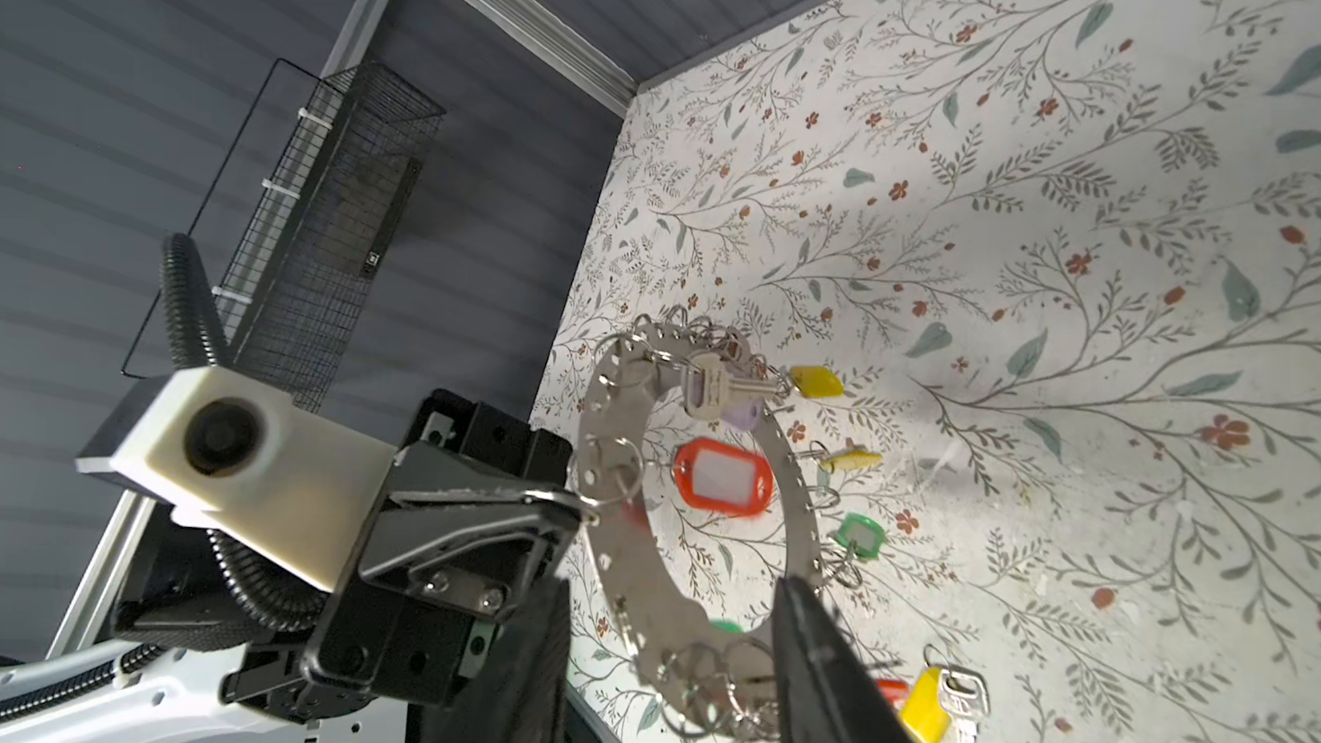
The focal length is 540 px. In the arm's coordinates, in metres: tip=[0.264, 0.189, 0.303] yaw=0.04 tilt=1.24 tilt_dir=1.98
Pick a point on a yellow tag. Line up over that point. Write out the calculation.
Yellow tag: pixel (921, 715)
Where the gripper would land: (1101, 662)
Error right in the image: about -0.096 m
Error up in the image: about -0.020 m
Image right, in the arm's axes = (cos(yaw), sin(yaw)) = (cos(0.04), sin(0.04)) = (0.999, 0.040)
Image up, in the arm's axes = (-sin(yaw), cos(yaw)) = (-0.040, 0.999)
Move = error right * image right + error up * image up = -0.096 * (0.999, 0.040) + (-0.020) * (-0.040, 0.999) = (-0.095, -0.024) m
Goal = tip + move = (0.264, 0.189) + (-0.095, -0.024) = (0.169, 0.165) m
Distance to move = sqrt((-0.095)^2 + (-0.024)^2) = 0.098 m
Lined up to begin with (within 0.02 m)? 0.098 >= 0.02, so no
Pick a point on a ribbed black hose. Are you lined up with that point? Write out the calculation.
Ribbed black hose: pixel (96, 678)
Where the gripper would land: (1101, 662)
Error right in the image: about -0.382 m
Error up in the image: about -0.002 m
Image right, in the arm's axes = (cos(yaw), sin(yaw)) = (cos(0.04), sin(0.04)) = (0.999, 0.040)
Image up, in the arm's axes = (-sin(yaw), cos(yaw)) = (-0.040, 0.999)
Move = error right * image right + error up * image up = -0.382 * (0.999, 0.040) + (-0.002) * (-0.040, 0.999) = (-0.382, -0.017) m
Goal = tip + move = (0.264, 0.189) + (-0.382, -0.017) = (-0.118, 0.172) m
Distance to move = sqrt((-0.382)^2 + (-0.017)^2) = 0.382 m
Lined up (within 0.02 m)? 0.382 >= 0.02, so no
